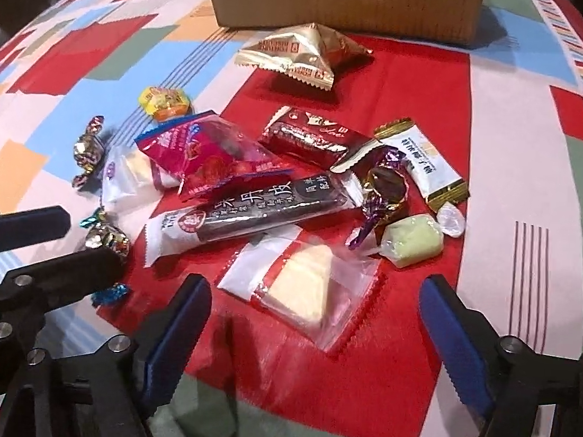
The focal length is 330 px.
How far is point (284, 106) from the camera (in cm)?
20.5
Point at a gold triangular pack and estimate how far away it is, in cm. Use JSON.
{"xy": [304, 52], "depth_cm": 18.8}
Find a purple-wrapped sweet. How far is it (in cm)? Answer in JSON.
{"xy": [382, 192], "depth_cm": 13.6}
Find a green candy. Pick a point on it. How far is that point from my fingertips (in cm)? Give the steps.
Where the fingertips would meet: pixel (317, 276), depth: about 12.9 cm
Green candy: pixel (413, 242), depth: about 13.1 cm
Forward = object depth - fingertip depth = 13.1 - 12.9 = 0.2 cm
Right of the fingertips: about 4.0 cm
Down from the fingertips: about -1.3 cm
Distance = sqrt(forward^2 + right^2 + down^2) = sqrt(0.2^2 + 4.0^2 + (-1.3)^2) = 4.2 cm
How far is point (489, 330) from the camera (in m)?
0.08
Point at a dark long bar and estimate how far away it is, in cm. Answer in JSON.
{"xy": [252, 214], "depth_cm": 14.0}
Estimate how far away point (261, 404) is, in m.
0.10
